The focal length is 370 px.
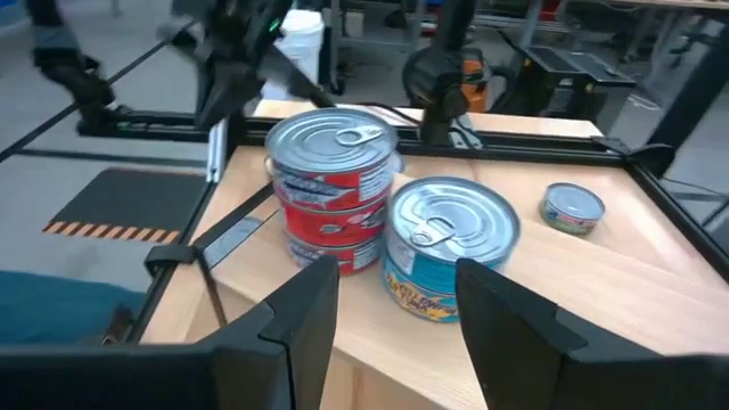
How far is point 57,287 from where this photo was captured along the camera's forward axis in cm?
64.2

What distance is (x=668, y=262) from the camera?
0.509 meters

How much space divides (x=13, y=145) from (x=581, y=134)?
109.54 inches

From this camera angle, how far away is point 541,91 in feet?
6.580

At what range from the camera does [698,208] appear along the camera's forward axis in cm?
191.0

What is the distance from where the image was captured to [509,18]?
3.248 metres

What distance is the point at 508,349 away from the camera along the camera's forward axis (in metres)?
0.075

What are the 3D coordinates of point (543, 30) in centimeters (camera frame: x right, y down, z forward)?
(144.4, -145.6, 296.9)

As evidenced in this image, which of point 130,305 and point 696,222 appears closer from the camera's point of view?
point 130,305

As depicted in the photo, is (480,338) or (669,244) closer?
(480,338)

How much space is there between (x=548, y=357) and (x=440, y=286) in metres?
0.165

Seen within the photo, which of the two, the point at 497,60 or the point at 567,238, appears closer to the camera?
the point at 567,238

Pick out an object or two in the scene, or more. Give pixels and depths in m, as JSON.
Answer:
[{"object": "teal-labelled tin", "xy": [452, 246], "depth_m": 0.222}, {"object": "smaller tin", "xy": [574, 210], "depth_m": 0.531}]

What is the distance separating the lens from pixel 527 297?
0.078m

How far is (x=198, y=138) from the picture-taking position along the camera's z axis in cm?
65.7

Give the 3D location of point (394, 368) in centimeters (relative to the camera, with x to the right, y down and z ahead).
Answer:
(1.7, 9.9, 22.5)

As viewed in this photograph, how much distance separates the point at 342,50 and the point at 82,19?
2853 millimetres

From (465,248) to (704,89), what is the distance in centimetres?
193.0
